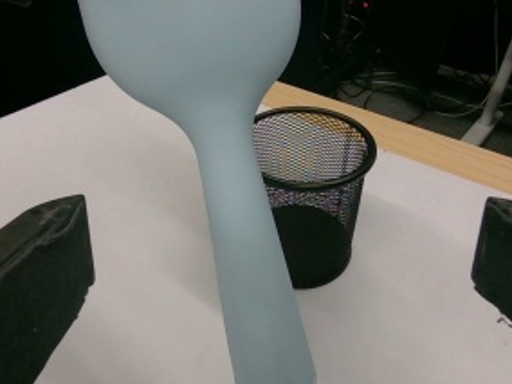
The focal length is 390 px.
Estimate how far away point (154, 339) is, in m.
0.25
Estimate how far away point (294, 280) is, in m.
0.27
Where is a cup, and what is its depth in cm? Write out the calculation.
Pixel: (314, 146)
Edge pixels: (303, 106), (347, 262)
Span in the image = sqrt((347 - 303)**2 + (262 - 106)**2) = 162 px
Real span ~ 11.5 cm
Depth = focal length * real span / span in the image = 390 * 11.5 / 162 = 27.7 cm
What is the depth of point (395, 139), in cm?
45.0
